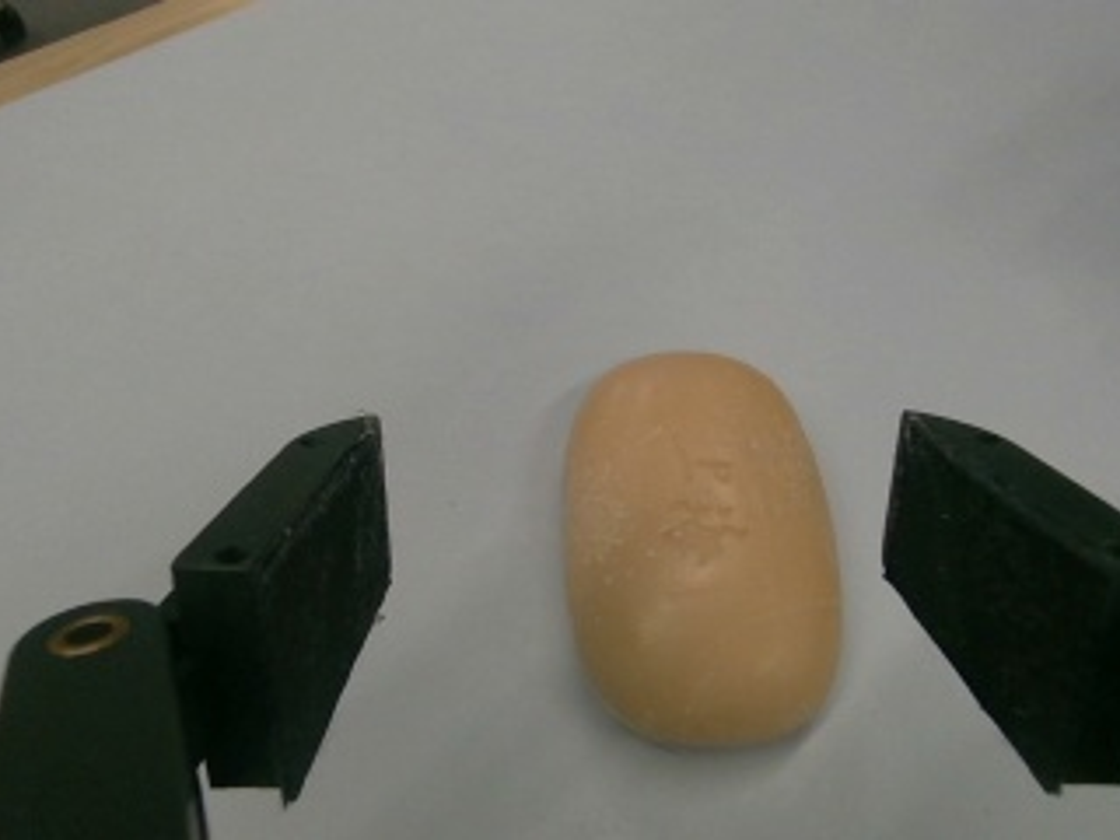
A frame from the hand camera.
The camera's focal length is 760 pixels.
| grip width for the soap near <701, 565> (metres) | 0.056 |
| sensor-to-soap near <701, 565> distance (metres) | 0.152 |
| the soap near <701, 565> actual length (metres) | 0.088 |
